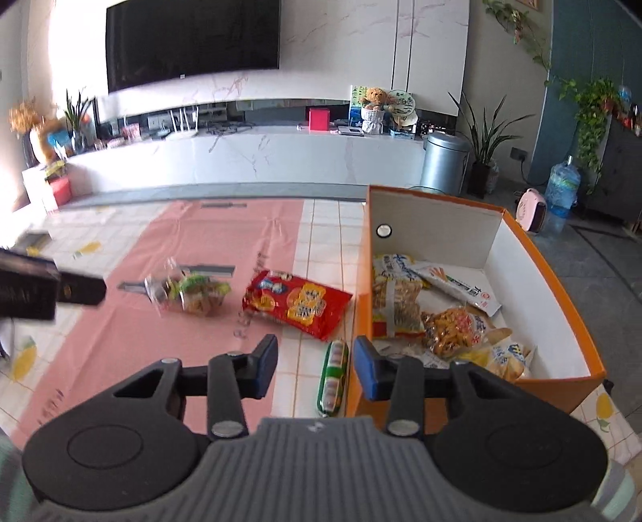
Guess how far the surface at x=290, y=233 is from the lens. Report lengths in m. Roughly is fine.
approx. 0.51 metres
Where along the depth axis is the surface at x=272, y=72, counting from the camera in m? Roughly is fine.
approx. 1.56 metres
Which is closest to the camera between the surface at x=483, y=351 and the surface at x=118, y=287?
the surface at x=483, y=351
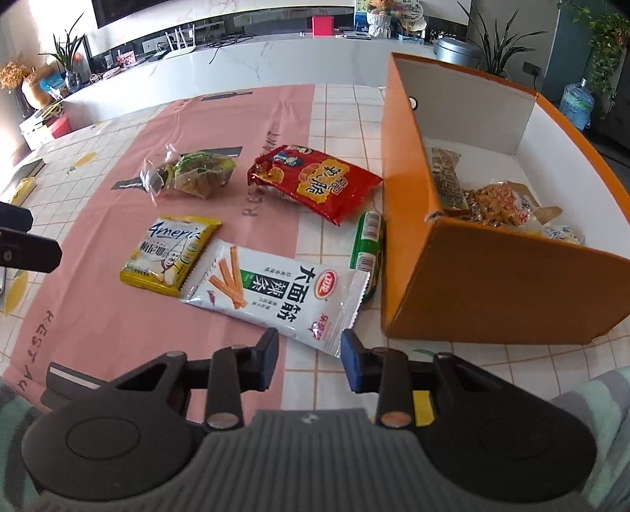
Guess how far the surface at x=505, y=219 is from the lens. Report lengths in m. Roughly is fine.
approx. 0.23 metres
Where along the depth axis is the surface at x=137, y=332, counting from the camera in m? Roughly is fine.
approx. 0.20 metres
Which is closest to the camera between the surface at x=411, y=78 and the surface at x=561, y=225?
the surface at x=561, y=225
